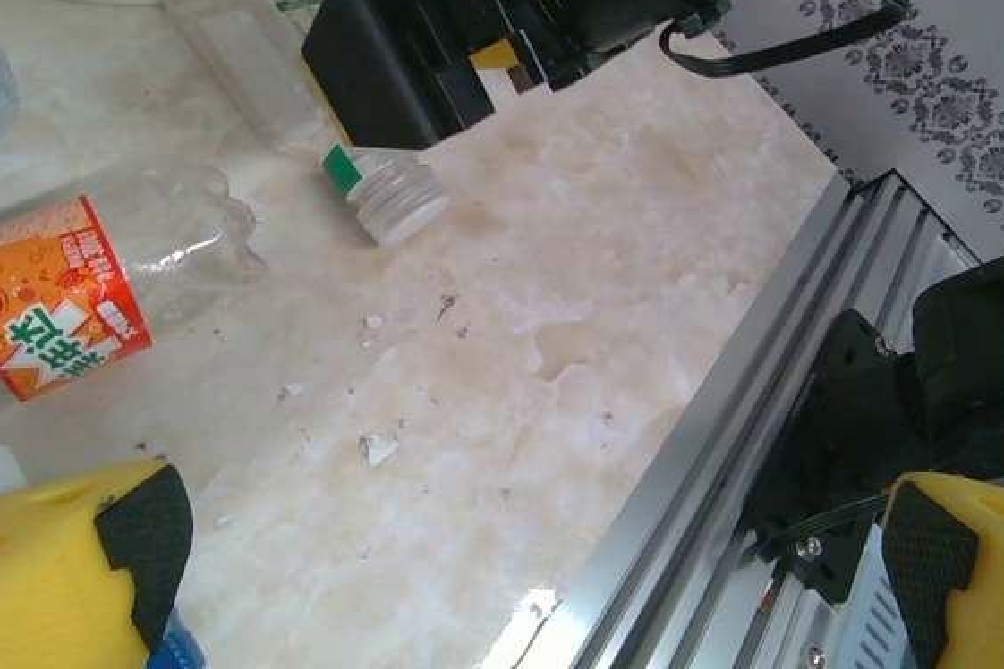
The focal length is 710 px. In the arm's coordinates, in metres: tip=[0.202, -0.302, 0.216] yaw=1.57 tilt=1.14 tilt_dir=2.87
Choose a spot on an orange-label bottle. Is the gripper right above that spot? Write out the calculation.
Orange-label bottle: pixel (59, 303)
Going straight down, the gripper lands at: (239, 639)
Error right in the image ≈ -0.081 m
Error up in the image ≈ 0.079 m
Image right, in the arm's axes = (cos(yaw), sin(yaw)) = (cos(1.57), sin(1.57)) = (0.001, 1.000)
Image up, in the arm's axes = (-sin(yaw), cos(yaw)) = (-1.000, 0.001)
Move = error right × image right + error up × image up = -0.081 × (0.001, 1.000) + 0.079 × (-1.000, 0.001) = (-0.079, -0.081) m
New position = tip + move = (0.202, -0.302) + (-0.079, -0.081) = (0.123, -0.383) m
Length of the move = √((-0.079)² + (-0.081)²) = 0.113 m
Lined up (within 0.02 m)? 0.113 ≥ 0.02, so no
